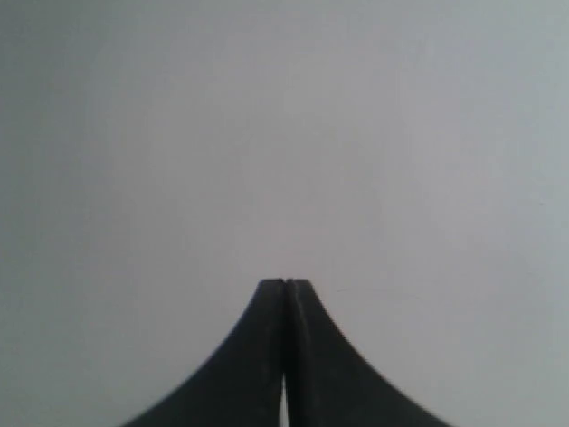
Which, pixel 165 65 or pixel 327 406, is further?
pixel 165 65

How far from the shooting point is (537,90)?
500 mm

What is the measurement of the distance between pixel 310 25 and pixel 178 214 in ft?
0.838

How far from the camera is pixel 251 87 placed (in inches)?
19.16

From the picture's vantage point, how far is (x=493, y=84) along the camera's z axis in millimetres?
497

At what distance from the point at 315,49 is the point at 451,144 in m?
0.186

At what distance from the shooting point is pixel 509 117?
501mm

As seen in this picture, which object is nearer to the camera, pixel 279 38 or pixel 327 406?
pixel 327 406

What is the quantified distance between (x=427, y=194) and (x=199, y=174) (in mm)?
256

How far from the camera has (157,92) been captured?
486 millimetres

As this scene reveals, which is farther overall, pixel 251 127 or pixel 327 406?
pixel 251 127

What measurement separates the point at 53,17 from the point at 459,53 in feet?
1.460

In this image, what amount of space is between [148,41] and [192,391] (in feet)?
1.584

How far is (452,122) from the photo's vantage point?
49.8 centimetres

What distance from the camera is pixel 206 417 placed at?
0.061 meters

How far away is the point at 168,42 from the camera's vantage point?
1.582ft

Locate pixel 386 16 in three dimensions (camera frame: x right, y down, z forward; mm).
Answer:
(114, -219, 489)

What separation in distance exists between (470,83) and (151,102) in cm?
35.6

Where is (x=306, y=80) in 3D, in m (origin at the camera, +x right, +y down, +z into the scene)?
(0.024, -0.148, 0.488)

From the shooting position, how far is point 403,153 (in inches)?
19.59

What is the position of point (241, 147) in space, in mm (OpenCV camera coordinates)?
(-47, -73, 490)
